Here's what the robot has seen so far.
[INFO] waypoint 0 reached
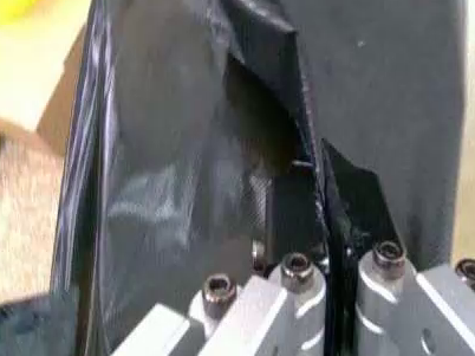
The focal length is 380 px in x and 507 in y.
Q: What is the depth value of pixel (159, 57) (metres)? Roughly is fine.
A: 0.17
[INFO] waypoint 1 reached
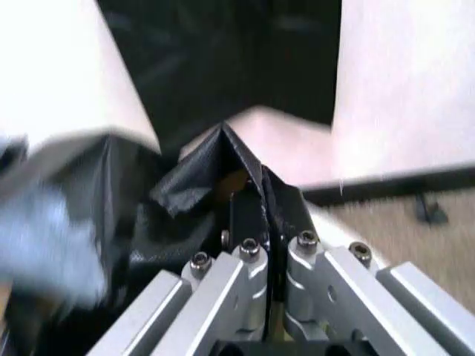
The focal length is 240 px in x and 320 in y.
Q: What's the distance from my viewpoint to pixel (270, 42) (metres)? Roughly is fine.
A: 0.32
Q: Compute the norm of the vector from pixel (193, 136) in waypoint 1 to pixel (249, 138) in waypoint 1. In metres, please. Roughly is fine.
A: 0.11
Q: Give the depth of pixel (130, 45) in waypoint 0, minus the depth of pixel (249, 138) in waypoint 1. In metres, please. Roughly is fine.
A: -0.29
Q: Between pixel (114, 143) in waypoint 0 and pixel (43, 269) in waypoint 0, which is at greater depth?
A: pixel (43, 269) in waypoint 0
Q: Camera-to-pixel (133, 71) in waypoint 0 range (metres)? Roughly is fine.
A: 0.17
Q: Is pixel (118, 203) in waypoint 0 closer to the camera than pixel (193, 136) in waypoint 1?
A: Yes
